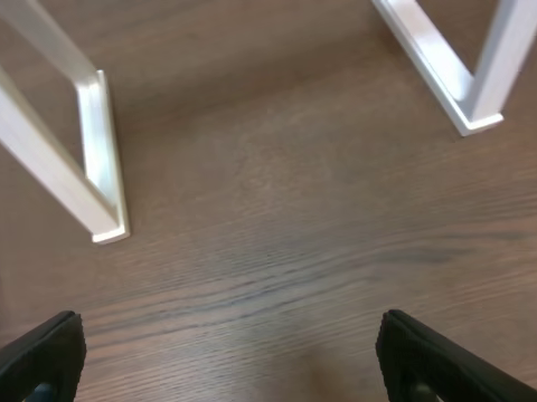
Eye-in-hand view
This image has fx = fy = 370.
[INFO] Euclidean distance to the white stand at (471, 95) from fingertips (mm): 244
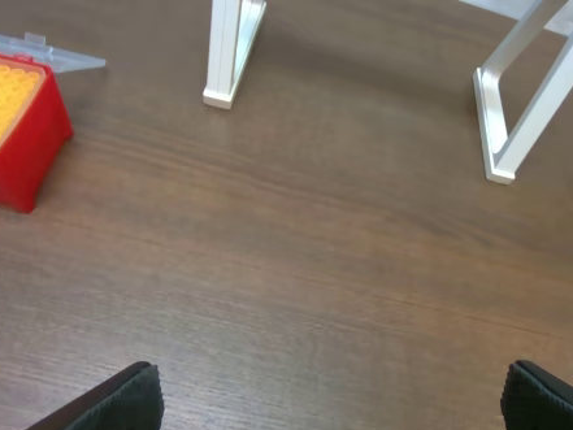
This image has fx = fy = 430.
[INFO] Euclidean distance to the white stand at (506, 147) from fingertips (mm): 370
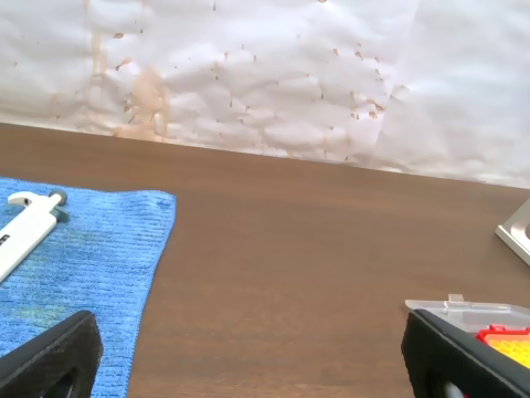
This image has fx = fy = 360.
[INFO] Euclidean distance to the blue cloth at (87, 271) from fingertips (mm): 272
